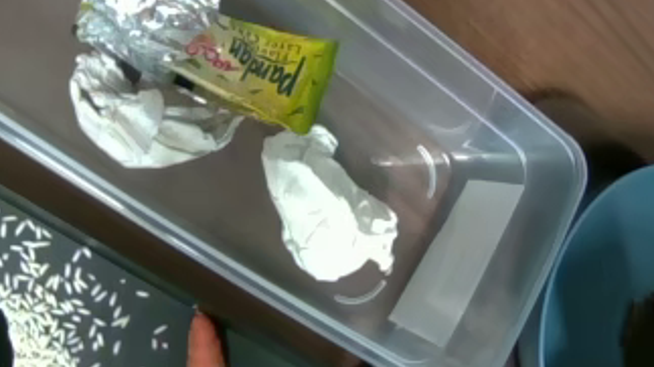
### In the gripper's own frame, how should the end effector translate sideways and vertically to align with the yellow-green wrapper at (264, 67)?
Go 2.3 centimetres to the left and 5.7 centimetres down.

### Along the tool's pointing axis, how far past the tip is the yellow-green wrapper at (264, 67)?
22.5 centimetres in the pointing direction.

